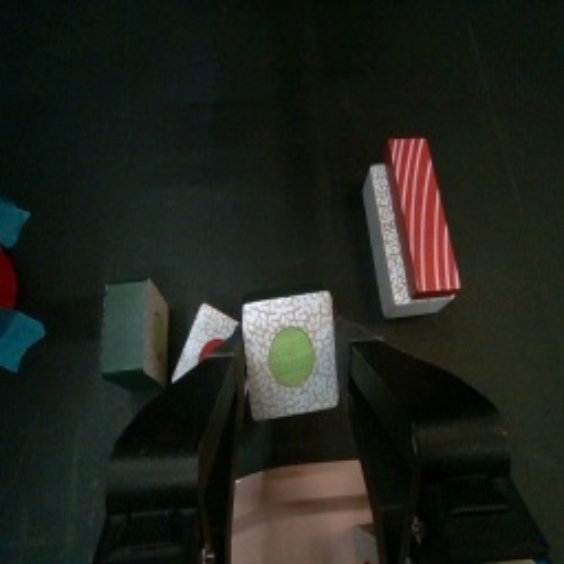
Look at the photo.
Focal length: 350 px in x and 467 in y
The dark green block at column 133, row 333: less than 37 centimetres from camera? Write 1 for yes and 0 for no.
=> 1
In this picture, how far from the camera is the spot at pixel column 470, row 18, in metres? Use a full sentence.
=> Measured from the camera, the spot at pixel column 470, row 18 is 0.272 metres away.
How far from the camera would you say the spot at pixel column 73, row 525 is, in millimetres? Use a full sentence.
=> The depth of the spot at pixel column 73, row 525 is 172 millimetres.
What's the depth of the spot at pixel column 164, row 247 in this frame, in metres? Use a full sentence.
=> In this image, the depth of the spot at pixel column 164, row 247 is roughly 0.212 metres.
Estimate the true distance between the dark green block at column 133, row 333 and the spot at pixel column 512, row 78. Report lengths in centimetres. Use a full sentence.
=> In the real scene, the dark green block at column 133, row 333 and the spot at pixel column 512, row 78 are separated by 29.4 centimetres, point to point.
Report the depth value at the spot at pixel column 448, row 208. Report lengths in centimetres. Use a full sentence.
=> The spot at pixel column 448, row 208 lies at roughly 22.7 centimetres from the camera.
